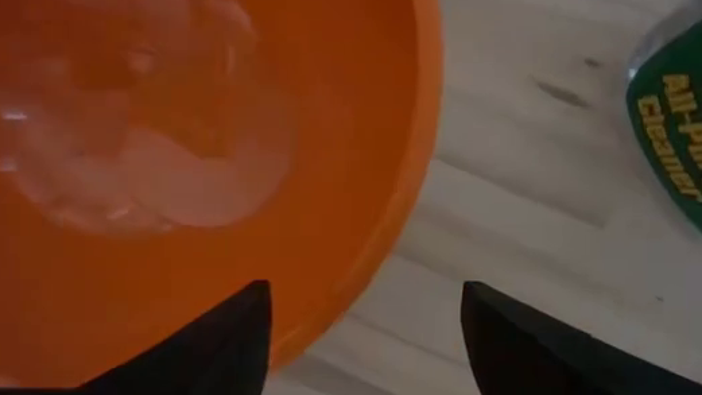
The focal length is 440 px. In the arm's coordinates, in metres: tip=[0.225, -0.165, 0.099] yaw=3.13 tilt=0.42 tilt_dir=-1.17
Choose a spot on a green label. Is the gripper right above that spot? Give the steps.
Green label: pixel (691, 85)
Spot straight below the gripper: (387, 263)
Offset right in the picture: about 0.108 m
Offset up in the picture: about 0.068 m
Picture right, in the arm's axes = (cos(yaw), sin(yaw)) = (cos(3.13), sin(3.13)) = (-1.000, 0.012)
Picture up, in the arm's axes = (-sin(yaw), cos(yaw)) = (-0.012, -1.000)
Move = offset right * picture right + offset up * picture up = 0.108 * (-1.000, 0.012) + 0.068 * (-0.012, -1.000) = (-0.109, -0.067) m
Target = tip + move = (0.225, -0.165) + (-0.109, -0.067) = (0.116, -0.232) m
Distance to move = sqrt((-0.109)^2 + (-0.067)^2) = 0.128 m
Lined up (within 0.02 m)? 0.128 >= 0.02, so no
